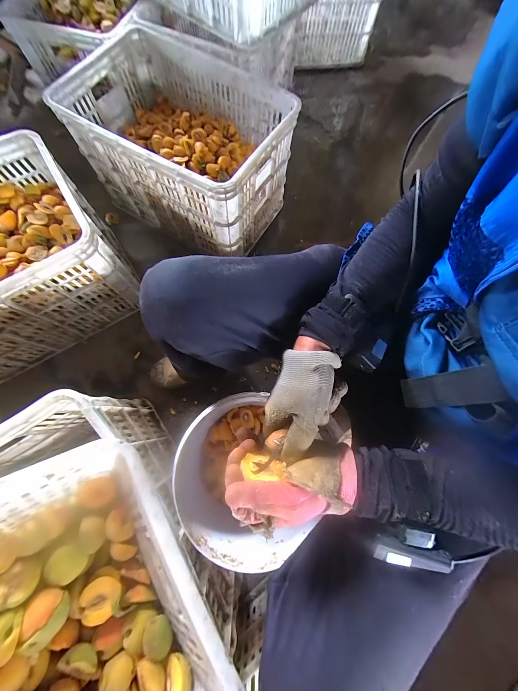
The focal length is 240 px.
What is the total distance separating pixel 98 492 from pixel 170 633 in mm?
231

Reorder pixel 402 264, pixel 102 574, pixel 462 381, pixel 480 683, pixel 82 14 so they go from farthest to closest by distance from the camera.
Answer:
pixel 82 14 → pixel 480 683 → pixel 102 574 → pixel 402 264 → pixel 462 381

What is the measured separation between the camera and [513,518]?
22.1 centimetres

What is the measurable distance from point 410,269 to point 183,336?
276 millimetres

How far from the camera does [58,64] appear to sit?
676mm

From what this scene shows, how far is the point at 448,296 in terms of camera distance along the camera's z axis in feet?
0.893

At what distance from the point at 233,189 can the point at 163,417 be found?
0.582 metres

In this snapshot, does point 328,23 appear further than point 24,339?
Yes

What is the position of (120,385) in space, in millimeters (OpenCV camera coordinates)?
(-418, 120, 735)

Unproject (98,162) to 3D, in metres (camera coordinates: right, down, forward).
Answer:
(-0.426, -0.488, 0.650)

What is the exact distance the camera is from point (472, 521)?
9.05 inches

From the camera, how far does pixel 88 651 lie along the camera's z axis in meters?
0.326

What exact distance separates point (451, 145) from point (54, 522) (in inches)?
25.89

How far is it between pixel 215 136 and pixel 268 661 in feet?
3.442

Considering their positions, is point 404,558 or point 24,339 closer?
point 404,558

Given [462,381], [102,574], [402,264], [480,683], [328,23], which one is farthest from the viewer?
[328,23]

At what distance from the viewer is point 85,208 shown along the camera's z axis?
0.613 meters

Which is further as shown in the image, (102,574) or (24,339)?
(24,339)

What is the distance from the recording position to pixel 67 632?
326 millimetres

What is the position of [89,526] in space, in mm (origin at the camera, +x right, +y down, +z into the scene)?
(-259, 276, 372)

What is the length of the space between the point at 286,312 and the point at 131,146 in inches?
21.29

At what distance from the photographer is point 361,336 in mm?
289

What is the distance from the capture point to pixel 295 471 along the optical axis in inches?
9.55
